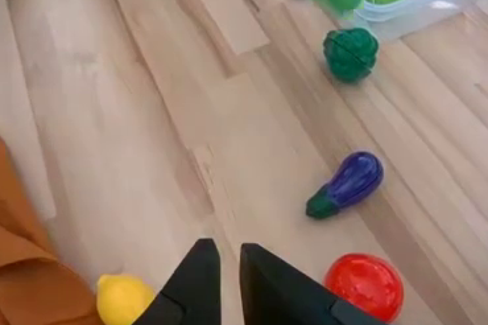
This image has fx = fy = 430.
how far sideways is the yellow lemon from the tool tip Answer: left: 54 mm
Shift the hand to face the red tomato: how much over and up or down? Answer: right: 118 mm; down: 112 mm
Tell me whether the hand should shift up or down, as the wrist camera sees it, to point at the yellow lemon. Answer: down
How far past the fingertips, in the pointing direction, is the red tomato? Answer: 168 mm
How far away does the yellow lemon sit from the point where this was shot? Answer: 325 mm
